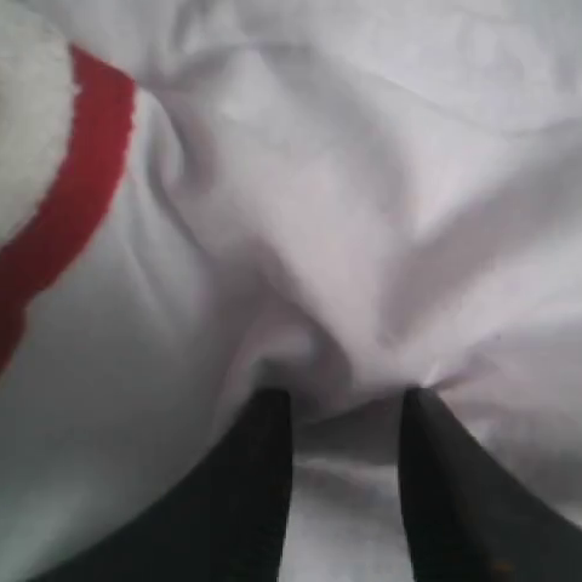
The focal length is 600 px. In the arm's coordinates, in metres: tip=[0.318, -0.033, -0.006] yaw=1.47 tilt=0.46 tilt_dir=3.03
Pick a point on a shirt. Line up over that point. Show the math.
Shirt: at (443, 182)
Spot straight below the gripper: (351, 433)
Offset right in the picture ≈ 0.018 m
Offset up in the picture ≈ 0.052 m
Picture right, in the arm's axes = (cos(yaw), sin(yaw)) = (cos(1.47), sin(1.47)) = (0.101, 0.995)
Picture up, in the arm's axes = (-sin(yaw), cos(yaw)) = (-0.995, 0.101)
Move = offset right * picture right + offset up * picture up = 0.018 * (0.101, 0.995) + 0.052 * (-0.995, 0.101) = (-0.050, 0.023) m
New position = tip + move = (0.318, -0.033) + (-0.050, 0.023) = (0.268, -0.010) m
Length of the move = sqrt((-0.050)^2 + 0.023^2) = 0.055 m
Lined up already (within 0.02 m)? 0.055 >= 0.02, so no
